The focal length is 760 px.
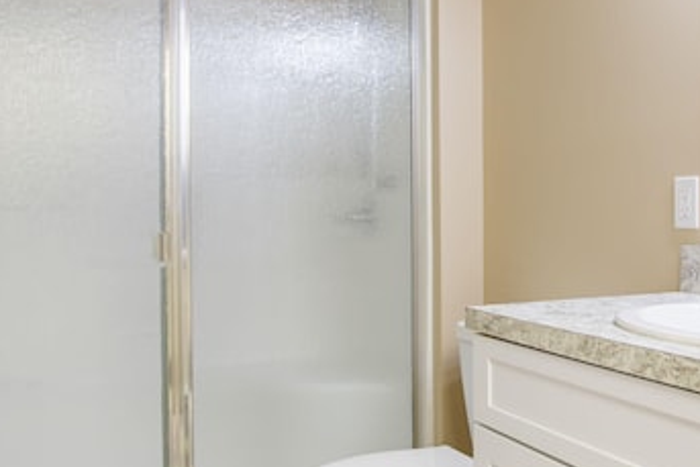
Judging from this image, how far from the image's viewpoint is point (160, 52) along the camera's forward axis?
2188 millimetres

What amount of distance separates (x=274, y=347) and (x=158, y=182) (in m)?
0.59

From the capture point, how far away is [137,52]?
217 centimetres

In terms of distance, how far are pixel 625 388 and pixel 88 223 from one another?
160 centimetres

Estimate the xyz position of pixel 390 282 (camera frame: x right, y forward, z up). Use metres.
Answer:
(0.14, 2.43, -0.16)

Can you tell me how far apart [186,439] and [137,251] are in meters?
0.55

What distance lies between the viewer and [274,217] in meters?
2.30

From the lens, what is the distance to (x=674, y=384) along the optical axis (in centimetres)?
88

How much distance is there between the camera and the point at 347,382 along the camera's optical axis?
2.42 meters

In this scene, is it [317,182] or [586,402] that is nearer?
[586,402]

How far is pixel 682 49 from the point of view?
5.10 ft

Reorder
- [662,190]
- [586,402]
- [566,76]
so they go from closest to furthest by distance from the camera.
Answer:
1. [586,402]
2. [662,190]
3. [566,76]

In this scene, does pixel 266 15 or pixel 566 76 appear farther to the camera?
pixel 266 15

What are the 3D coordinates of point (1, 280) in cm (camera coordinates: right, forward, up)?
(-89, 210, -12)

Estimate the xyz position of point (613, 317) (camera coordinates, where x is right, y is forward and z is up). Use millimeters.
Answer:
(432, 1200, -138)

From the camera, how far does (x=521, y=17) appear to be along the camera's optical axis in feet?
7.00

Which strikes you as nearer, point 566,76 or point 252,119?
point 566,76

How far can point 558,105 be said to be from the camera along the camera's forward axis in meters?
1.97

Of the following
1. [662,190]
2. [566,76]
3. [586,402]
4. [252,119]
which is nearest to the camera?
[586,402]

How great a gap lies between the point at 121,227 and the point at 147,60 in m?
0.47

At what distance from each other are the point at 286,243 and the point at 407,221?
397mm

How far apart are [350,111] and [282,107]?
215 millimetres

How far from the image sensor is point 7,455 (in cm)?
212
